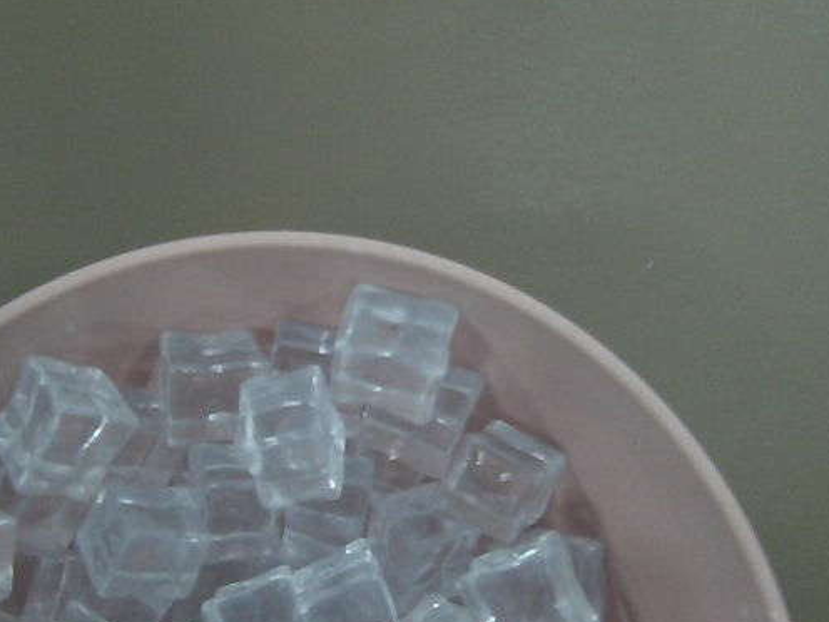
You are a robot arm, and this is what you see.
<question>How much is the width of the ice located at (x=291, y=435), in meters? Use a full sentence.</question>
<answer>The span of the ice located at (x=291, y=435) from edge to edge is 0.024 meters.</answer>
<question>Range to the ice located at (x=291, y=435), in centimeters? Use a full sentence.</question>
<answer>Along the camera's viewing axis, the ice located at (x=291, y=435) is 17.7 centimeters out.</answer>
